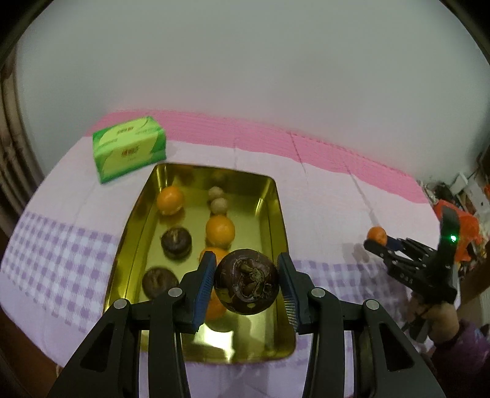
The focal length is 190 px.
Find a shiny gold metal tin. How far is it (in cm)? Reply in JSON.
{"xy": [264, 336], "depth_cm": 17.2}
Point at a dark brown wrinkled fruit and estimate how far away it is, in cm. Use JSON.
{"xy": [245, 277], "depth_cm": 9.5}
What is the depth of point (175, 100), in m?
0.431
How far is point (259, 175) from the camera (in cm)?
26.5
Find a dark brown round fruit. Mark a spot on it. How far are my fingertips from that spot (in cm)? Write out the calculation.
Where the fingertips would meet: pixel (245, 256), depth ≈ 13.1 cm
Dark brown round fruit: pixel (176, 241), depth ≈ 20.2 cm
Ahead = object depth - fingertip depth = 20.2 - 13.1 = 7.1 cm
Right of the fingertips ≈ -7.9 cm
Down from the fingertips ≈ 0.3 cm
Distance = sqrt(ahead^2 + right^2 + down^2) = sqrt(7.1^2 + (-7.9)^2 + 0.3^2) = 10.6 cm
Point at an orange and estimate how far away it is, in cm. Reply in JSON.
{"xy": [171, 198], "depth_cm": 22.9}
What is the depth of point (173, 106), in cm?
44.2
